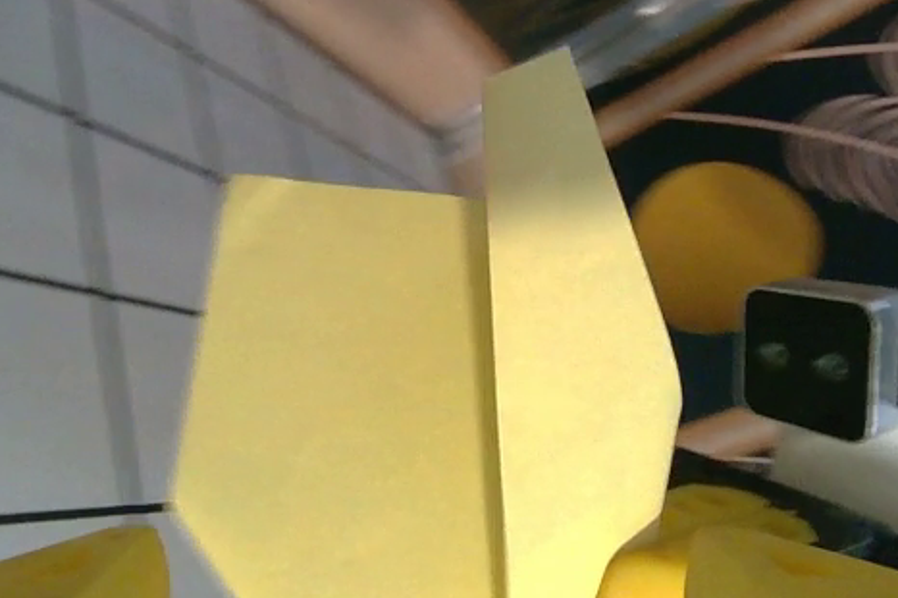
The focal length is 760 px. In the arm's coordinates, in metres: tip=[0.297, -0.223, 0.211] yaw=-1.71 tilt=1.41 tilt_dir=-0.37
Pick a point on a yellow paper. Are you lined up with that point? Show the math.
Yellow paper: at (430, 421)
Going straight down, the gripper lands: below the image
Gap right in the image ≈ 0.048 m
Gap up in the image ≈ 0.065 m
Image right, in the arm's axes = (cos(yaw), sin(yaw)) = (cos(-1.71), sin(-1.71)) = (-0.139, -0.990)
Image up, in the arm's axes = (-sin(yaw), cos(yaw)) = (0.990, -0.139)
Move = gap right * image right + gap up * image up = 0.048 * (-0.139, -0.990) + 0.065 * (0.990, -0.139) = (0.058, -0.057) m
Target = tip + move = (0.297, -0.223) + (0.058, -0.057) = (0.355, -0.280) m
Distance to move = sqrt(0.058^2 + (-0.057)^2) = 0.081 m
Lined up (within 0.02 m)? 0.081 >= 0.02, so no
